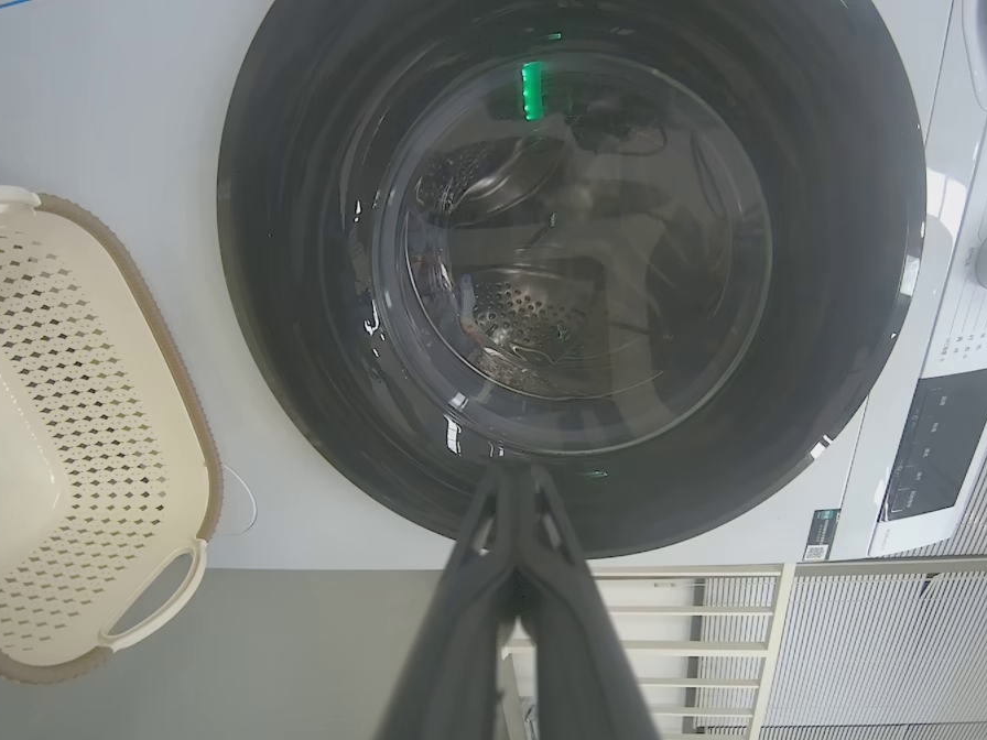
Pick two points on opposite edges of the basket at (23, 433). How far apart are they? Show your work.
True size ≈ 29.6 cm
Opposite edges: (23, 191), (23, 681)
Size in pixels = 681 − 191 = 490 px
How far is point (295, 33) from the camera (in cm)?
30.1
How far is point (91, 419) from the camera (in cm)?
44.1
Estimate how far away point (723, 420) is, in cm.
42.5
